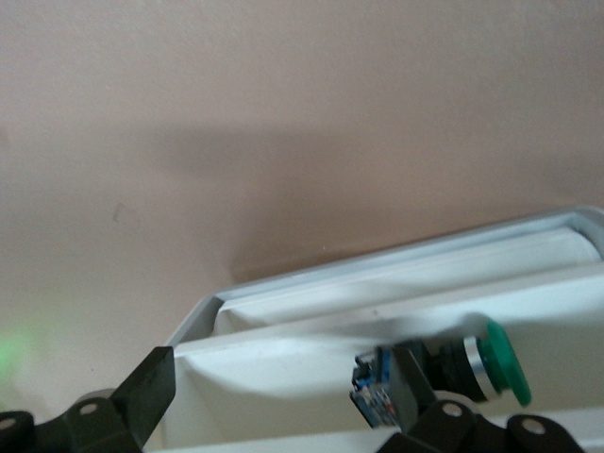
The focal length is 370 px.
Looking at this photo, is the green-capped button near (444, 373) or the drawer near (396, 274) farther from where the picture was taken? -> I think the drawer.
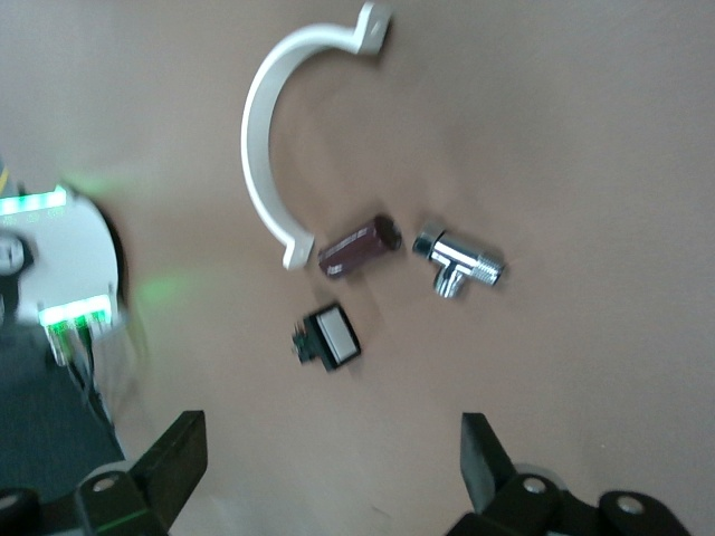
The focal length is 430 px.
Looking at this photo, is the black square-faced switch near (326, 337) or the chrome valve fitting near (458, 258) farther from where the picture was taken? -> I think the black square-faced switch.
